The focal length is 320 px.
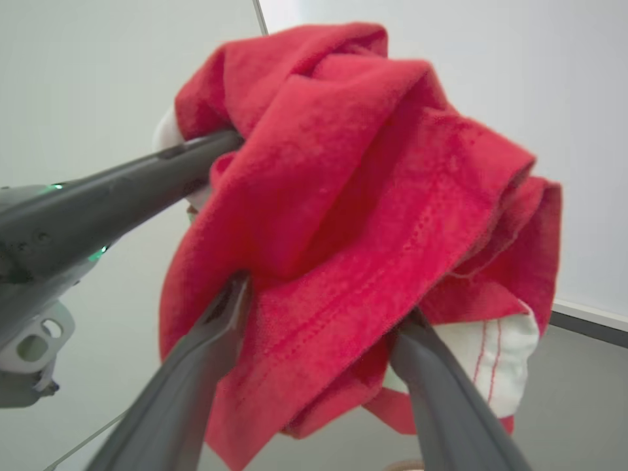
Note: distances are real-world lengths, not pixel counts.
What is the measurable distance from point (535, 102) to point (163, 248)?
29.57 inches

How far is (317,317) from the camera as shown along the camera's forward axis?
0.299 ft

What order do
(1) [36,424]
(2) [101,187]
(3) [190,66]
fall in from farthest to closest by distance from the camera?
(3) [190,66] → (1) [36,424] → (2) [101,187]

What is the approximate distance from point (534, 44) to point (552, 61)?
0.04m

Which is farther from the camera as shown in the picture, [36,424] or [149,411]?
[36,424]

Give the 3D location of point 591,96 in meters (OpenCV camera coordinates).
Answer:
(0.416, -0.210, 0.476)

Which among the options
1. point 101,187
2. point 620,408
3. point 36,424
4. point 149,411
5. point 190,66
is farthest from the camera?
point 190,66

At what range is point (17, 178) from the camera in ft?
1.84

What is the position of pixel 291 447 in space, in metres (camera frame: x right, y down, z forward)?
(-0.046, 0.418, 0.598)

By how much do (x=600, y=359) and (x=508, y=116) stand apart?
47.0cm

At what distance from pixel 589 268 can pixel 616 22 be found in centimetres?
40.4

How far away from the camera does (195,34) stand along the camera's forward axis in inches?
30.25

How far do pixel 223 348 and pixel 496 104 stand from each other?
67.0 cm

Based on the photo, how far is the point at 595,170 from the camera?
0.51 metres

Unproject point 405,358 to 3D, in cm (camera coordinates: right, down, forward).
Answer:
(2.3, 3.1, 7.9)

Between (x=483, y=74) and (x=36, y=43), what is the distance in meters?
0.79

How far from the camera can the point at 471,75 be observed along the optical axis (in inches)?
23.58

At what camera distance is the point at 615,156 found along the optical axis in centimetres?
48.3

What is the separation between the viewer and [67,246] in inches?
3.34

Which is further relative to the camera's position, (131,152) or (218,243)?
(131,152)

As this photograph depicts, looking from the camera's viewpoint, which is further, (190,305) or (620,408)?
(620,408)

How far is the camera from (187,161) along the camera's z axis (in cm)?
9.8

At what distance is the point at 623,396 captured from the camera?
47.3 cm
